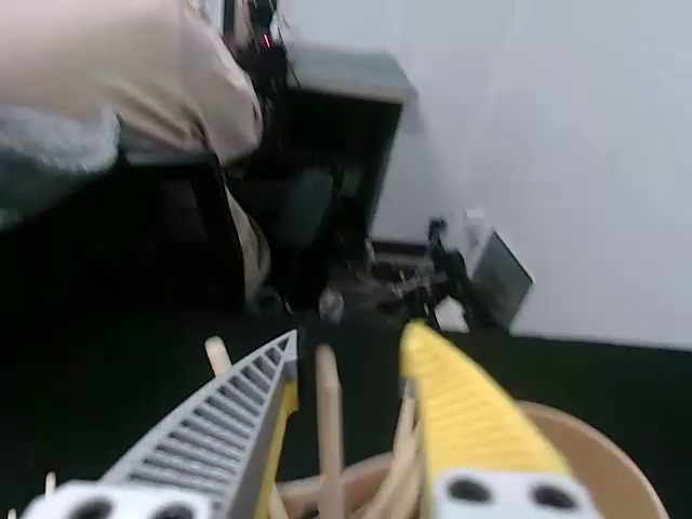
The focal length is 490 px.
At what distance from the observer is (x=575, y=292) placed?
3.546 feet

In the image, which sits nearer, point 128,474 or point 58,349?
point 128,474

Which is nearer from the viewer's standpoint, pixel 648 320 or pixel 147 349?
pixel 147 349

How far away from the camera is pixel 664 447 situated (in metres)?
0.436

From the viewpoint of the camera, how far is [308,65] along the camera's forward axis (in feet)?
4.488

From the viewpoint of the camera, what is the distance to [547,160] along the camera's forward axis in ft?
3.928

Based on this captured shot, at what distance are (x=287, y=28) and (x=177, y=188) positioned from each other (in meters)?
1.208

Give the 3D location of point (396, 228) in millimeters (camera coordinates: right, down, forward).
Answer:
(228, -92, 1804)

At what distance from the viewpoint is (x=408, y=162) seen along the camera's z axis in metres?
1.649

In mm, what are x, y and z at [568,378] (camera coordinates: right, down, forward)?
(232, 124, 489)

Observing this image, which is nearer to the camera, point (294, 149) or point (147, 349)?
point (147, 349)

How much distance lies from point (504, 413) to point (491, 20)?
4.968 ft

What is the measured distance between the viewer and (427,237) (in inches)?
70.25

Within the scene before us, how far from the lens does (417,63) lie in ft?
4.877

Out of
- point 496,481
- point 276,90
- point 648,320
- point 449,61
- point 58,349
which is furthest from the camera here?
point 449,61

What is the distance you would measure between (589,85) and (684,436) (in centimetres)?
82.9

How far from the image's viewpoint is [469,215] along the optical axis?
160.1 centimetres

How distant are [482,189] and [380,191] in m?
0.353

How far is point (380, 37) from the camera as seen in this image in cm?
147.3

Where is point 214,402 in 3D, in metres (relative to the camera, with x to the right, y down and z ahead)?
(-0.024, 0.029, 0.098)

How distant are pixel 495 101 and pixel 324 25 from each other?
0.555 meters

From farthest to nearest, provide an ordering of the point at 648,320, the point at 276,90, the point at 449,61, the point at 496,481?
the point at 449,61, the point at 276,90, the point at 648,320, the point at 496,481

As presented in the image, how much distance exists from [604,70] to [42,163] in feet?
3.464
